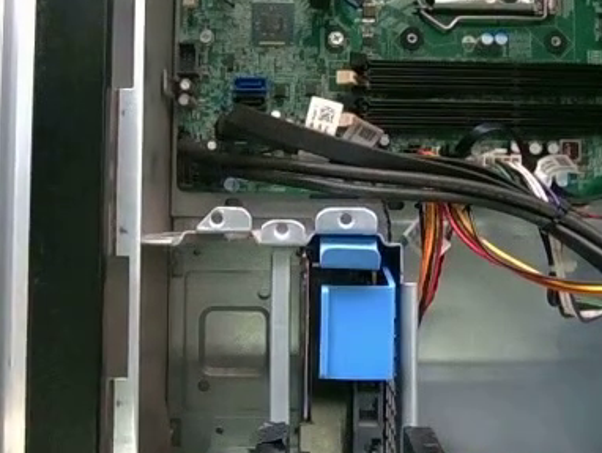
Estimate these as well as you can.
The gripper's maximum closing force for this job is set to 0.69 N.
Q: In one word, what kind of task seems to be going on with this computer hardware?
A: Disassembly
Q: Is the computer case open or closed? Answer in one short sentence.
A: The computer case is open.
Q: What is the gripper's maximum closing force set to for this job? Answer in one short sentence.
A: The maximum closing force is set to 0.69 N.
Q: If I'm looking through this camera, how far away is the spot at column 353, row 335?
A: Around 17.4 cm.
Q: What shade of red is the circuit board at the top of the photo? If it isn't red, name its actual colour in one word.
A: Green
